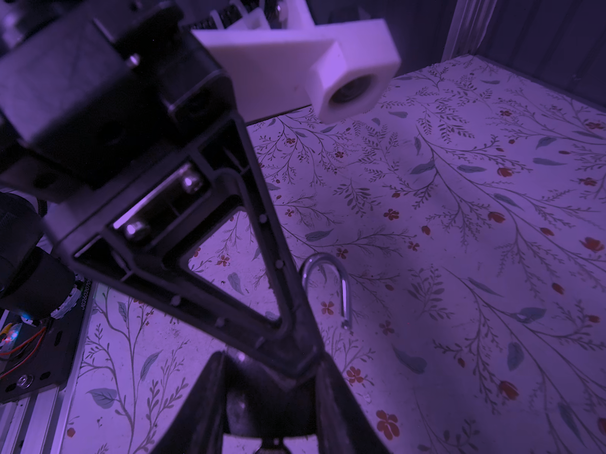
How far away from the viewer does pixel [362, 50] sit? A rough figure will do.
4 in
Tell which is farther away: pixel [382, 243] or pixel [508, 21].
pixel [508, 21]
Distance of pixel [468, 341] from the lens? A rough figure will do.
9 in
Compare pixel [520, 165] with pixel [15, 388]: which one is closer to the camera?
pixel [15, 388]
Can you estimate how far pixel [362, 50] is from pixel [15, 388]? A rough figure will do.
16 in
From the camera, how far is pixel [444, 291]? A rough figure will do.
10 in
